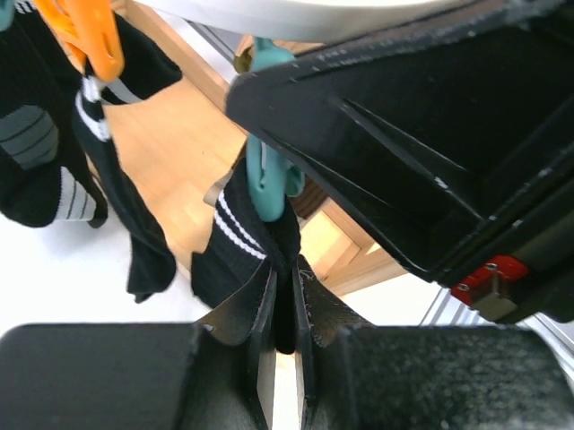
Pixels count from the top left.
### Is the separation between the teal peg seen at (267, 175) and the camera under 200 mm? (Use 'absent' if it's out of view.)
yes

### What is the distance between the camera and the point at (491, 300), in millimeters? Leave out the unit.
90

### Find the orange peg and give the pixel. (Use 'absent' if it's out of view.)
(90, 36)

